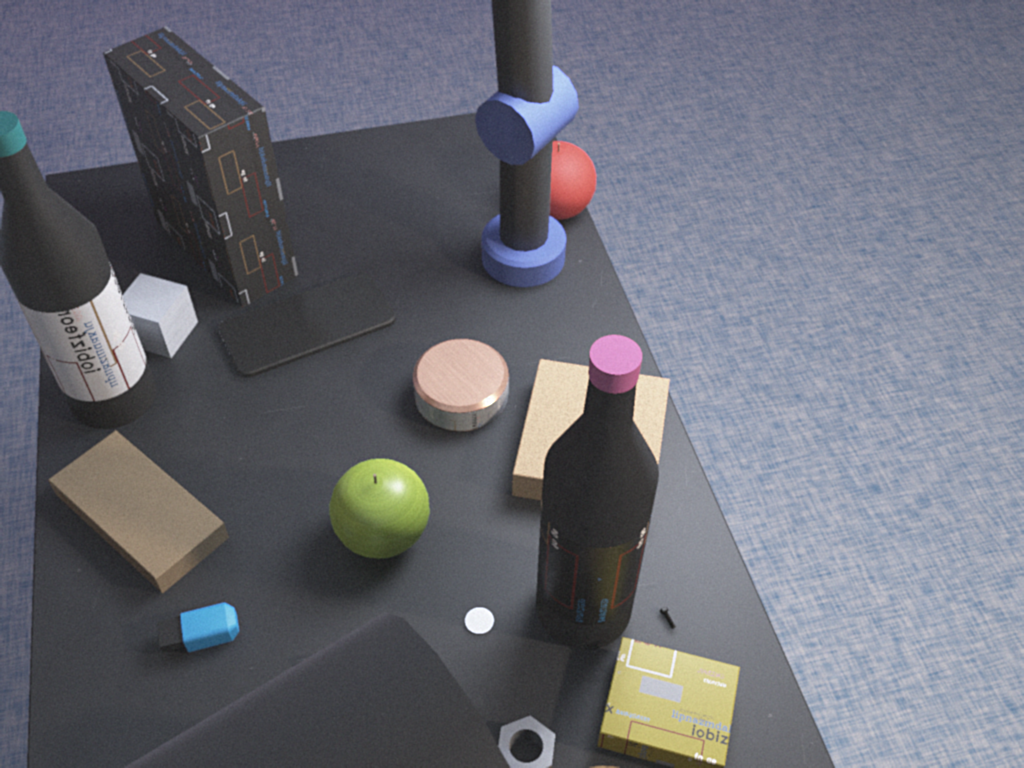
What's the distance between the plug at <198, 628> and the bottle at <596, 507>? A rough figure will do. Spell it out. Answer: thirty-four centimetres
Quick check: how far is pixel <189, 229> from the cube at <160, 313>? A rough figure will do. Spell it out. Answer: eleven centimetres
Distance from camera to pixel <882, 355> minus distance to the bottle at <596, 507>: what is it? A rough figure will do. Spell it out. Answer: one hundred forty-one centimetres
Where along the depth axis is pixel <189, 229>, counting from the camera? A rough figure will do. Spell it out. Answer: one hundred six centimetres
